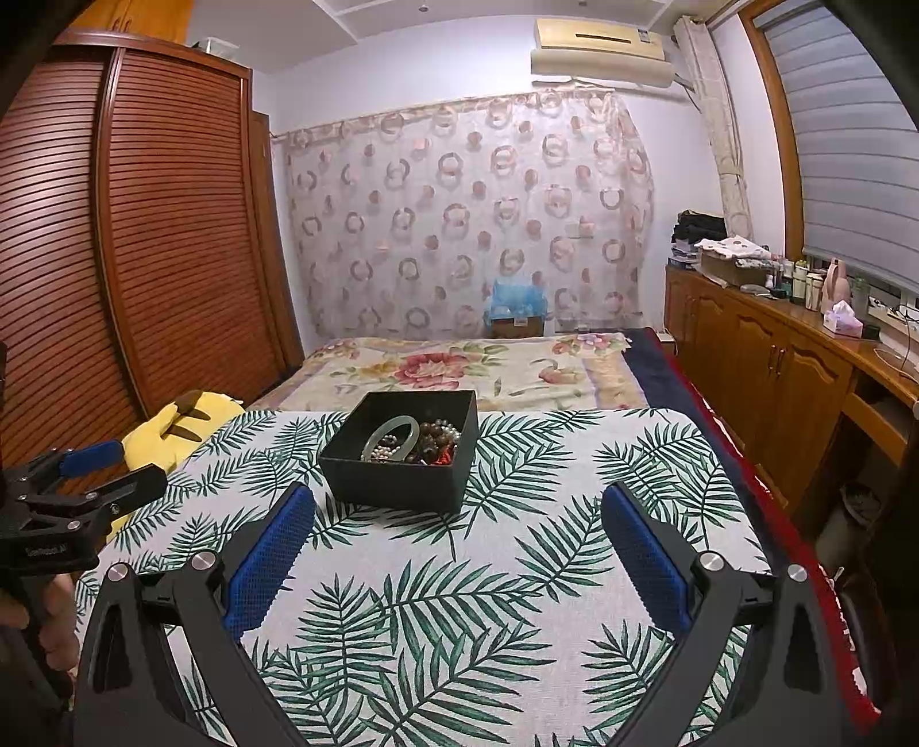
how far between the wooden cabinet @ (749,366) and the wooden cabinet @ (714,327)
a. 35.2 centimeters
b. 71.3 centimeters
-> a
